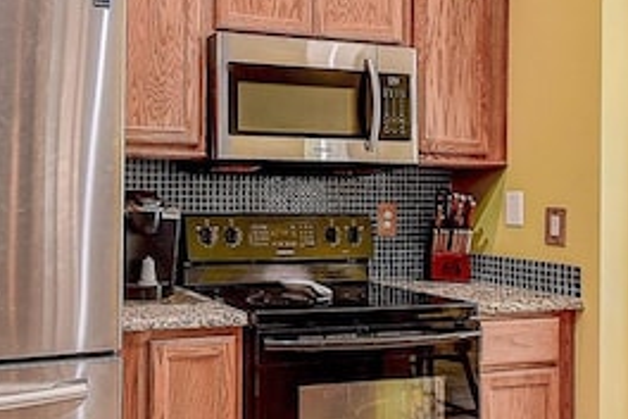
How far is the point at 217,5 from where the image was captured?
2.55 m

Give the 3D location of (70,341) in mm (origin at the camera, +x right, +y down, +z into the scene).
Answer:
(-566, 307, 1795)

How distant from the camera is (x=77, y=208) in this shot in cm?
179

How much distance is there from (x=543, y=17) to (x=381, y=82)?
64cm

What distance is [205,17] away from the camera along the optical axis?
2536 millimetres

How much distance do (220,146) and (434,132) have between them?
2.81 feet

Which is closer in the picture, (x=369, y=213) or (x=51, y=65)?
(x=51, y=65)

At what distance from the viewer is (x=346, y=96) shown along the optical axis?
8.98ft

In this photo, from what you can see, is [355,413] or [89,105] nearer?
[89,105]

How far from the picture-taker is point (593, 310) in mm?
2755

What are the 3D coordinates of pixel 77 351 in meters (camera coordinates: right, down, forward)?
(-0.55, 0.33, 1.81)

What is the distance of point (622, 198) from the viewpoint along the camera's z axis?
2.78 meters

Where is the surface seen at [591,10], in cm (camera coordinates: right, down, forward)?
(87, -64, 277)

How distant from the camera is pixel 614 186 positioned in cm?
276

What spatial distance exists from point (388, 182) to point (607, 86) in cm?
84

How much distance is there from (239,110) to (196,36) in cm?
27

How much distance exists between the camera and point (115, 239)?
1.86 m

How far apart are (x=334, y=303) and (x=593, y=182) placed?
3.17ft

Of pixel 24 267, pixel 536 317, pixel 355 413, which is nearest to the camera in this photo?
pixel 24 267

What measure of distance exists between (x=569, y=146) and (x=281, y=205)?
0.98 m

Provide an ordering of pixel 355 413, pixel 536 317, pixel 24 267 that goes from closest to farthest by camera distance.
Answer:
pixel 24 267
pixel 355 413
pixel 536 317

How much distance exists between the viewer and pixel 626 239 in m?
2.80

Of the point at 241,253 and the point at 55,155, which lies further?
the point at 241,253
